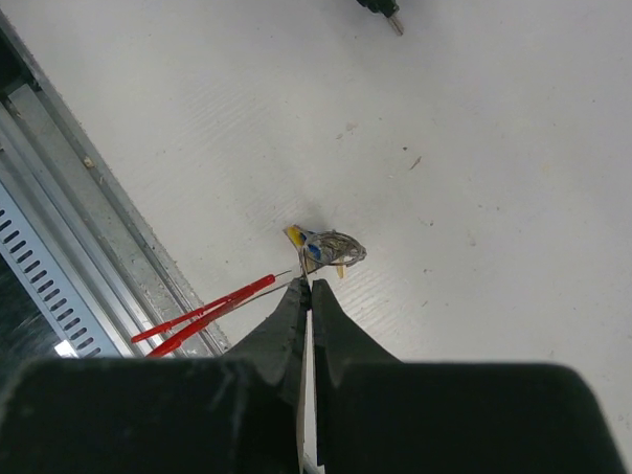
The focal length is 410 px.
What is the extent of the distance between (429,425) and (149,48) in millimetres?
416

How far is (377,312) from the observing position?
370 mm

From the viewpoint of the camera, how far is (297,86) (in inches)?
14.49

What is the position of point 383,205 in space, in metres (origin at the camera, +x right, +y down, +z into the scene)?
(0.061, -0.028, 0.370)

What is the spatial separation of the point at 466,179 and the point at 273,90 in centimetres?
19.2

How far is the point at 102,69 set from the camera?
1.201 ft

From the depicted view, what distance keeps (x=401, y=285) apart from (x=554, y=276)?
0.463 feet

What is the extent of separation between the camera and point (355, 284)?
0.370 metres

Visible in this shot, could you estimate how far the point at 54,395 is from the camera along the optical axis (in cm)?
3.2

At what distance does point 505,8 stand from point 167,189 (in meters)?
0.349

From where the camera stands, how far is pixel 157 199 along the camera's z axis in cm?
36.8

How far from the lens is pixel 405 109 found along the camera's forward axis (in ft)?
1.211

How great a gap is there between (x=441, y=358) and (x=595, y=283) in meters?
0.159

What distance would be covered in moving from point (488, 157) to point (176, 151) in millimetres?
283

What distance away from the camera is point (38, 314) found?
1.212 ft

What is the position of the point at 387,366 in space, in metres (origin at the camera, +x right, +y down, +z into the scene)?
(0.006, 0.011, 0.034)

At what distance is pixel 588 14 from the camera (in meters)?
0.370

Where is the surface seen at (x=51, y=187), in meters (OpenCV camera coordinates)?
(-0.242, -0.045, 0.368)

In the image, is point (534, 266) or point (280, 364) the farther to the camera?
point (534, 266)

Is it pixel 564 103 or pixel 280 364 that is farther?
pixel 564 103
